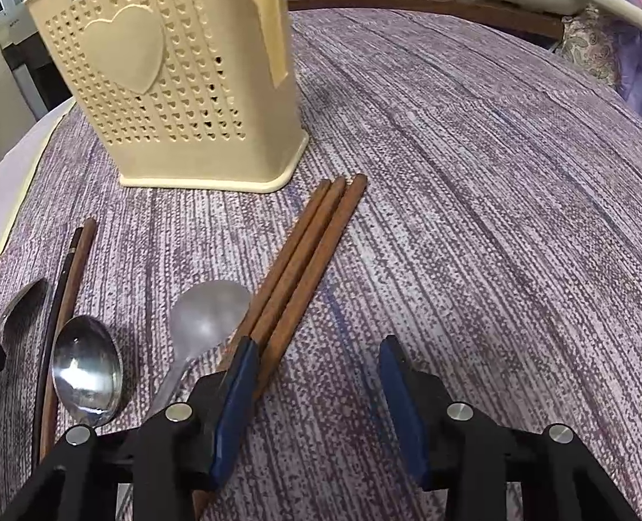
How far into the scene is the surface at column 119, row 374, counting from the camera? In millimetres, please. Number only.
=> 121
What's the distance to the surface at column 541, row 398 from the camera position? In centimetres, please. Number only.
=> 11
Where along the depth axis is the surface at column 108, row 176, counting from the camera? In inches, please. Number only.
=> 9
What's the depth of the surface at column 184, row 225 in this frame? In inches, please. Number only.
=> 7
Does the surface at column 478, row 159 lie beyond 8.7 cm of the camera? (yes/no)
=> Yes.
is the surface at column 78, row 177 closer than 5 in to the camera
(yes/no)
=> No.
